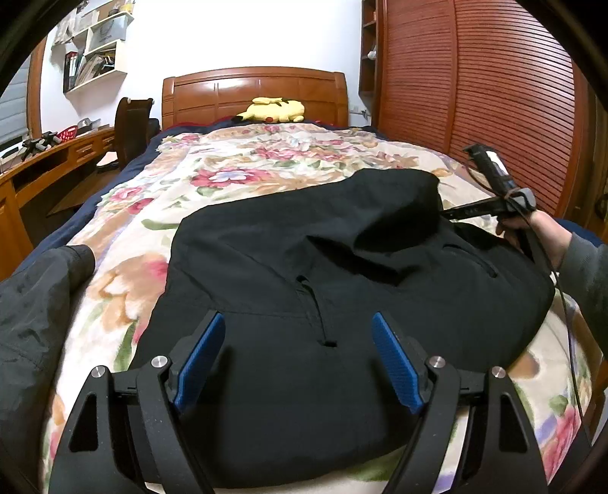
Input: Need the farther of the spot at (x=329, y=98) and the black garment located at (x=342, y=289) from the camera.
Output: spot at (x=329, y=98)
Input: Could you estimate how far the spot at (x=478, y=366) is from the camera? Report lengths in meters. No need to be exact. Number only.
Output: 0.12
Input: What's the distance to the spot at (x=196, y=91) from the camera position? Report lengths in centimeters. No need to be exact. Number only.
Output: 121
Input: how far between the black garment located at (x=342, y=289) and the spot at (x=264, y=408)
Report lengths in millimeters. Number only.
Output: 105
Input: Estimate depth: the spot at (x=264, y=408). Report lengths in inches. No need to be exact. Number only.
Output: 4
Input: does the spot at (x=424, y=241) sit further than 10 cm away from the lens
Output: yes
